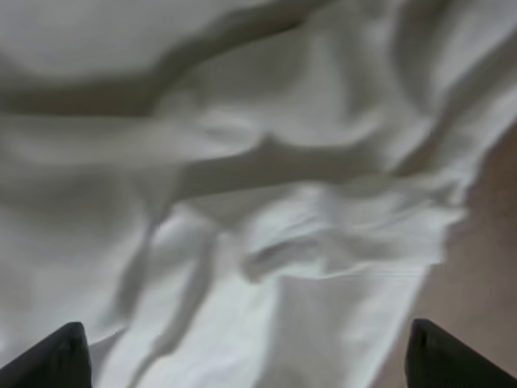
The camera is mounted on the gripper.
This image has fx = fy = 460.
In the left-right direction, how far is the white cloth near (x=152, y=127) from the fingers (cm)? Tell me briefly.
From here, 2.5 centimeters to the left.
